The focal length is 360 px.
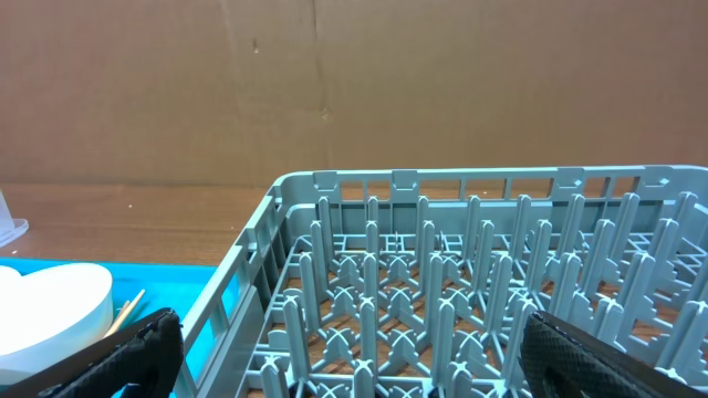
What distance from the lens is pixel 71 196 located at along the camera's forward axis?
68.3 centimetres

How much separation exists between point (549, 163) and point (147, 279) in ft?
1.97

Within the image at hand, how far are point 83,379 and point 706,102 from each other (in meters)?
0.73

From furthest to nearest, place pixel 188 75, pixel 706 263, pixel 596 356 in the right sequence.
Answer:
pixel 188 75, pixel 706 263, pixel 596 356

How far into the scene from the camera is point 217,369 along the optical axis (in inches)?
9.23

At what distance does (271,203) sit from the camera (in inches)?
14.71

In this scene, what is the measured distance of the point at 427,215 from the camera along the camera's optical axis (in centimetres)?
41.9

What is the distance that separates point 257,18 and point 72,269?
0.42 m

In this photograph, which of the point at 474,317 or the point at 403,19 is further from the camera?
the point at 403,19

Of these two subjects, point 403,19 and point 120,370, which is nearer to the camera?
point 120,370

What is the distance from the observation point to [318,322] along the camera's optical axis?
318 mm

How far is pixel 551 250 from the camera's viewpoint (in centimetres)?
43.5

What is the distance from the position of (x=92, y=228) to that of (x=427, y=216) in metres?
0.51

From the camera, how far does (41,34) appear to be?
0.62m

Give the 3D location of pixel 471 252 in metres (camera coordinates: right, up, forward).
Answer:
(0.134, -0.061, 0.395)

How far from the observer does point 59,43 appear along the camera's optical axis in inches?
24.65

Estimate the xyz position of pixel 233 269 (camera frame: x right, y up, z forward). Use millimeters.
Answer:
(-89, -55, 275)

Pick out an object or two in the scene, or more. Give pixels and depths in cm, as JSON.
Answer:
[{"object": "bowl", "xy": [56, 309], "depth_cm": 31.4}]
